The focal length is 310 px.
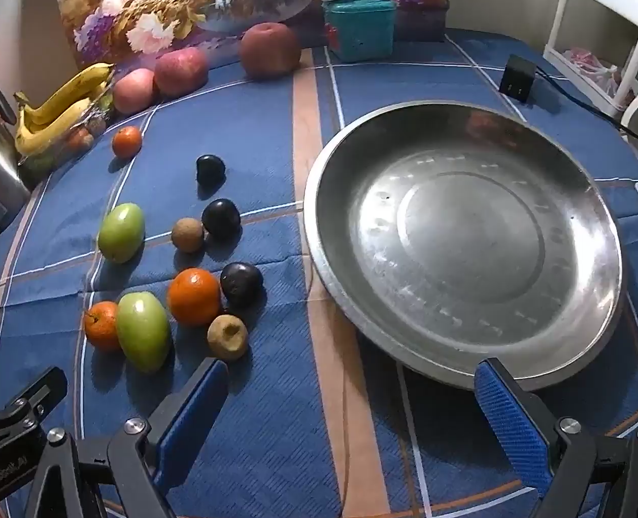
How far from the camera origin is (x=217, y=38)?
35.6 centimetres

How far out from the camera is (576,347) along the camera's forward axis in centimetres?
12.7

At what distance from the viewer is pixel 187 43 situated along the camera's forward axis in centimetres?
35.2

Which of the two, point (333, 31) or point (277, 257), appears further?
point (333, 31)

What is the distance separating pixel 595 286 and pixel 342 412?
192 mm

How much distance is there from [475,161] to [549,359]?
0.17 metres

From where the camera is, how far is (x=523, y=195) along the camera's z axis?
0.21 m

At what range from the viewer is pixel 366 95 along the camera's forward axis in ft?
0.96

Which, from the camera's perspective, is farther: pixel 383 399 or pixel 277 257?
pixel 277 257

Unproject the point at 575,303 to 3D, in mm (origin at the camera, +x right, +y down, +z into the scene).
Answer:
(175, 29, 159)

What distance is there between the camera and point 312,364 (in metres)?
0.17

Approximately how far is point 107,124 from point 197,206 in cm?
29.4

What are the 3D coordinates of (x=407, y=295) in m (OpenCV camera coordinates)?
(0.055, 0.023, 0.185)

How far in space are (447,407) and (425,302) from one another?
0.07m

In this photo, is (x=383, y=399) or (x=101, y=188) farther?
(x=101, y=188)

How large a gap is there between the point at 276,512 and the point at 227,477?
1.37 inches

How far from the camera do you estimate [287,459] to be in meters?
0.14

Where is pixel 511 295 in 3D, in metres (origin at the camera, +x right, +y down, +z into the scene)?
(0.126, 0.023, 0.175)

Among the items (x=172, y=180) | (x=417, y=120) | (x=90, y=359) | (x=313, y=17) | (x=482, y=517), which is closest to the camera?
(x=482, y=517)

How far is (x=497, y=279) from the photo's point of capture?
0.18 m

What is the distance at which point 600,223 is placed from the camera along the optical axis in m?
0.16

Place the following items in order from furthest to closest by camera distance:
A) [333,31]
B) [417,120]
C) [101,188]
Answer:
[333,31] → [101,188] → [417,120]

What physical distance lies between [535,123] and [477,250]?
0.665ft
